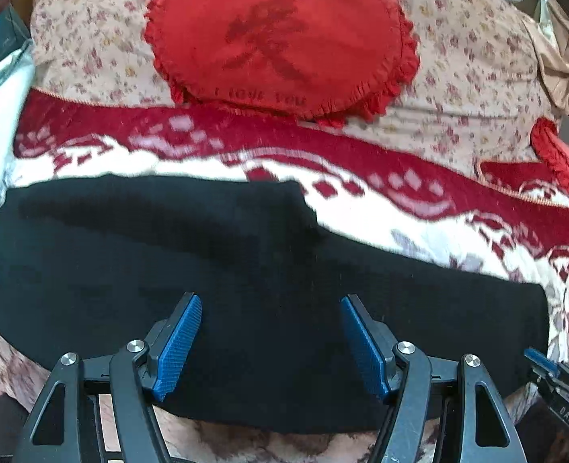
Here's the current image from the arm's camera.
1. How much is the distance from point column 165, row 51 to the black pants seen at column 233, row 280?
36.0 centimetres
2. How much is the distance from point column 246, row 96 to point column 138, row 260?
29.5 centimetres
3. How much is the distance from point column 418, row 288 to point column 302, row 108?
30.6 centimetres
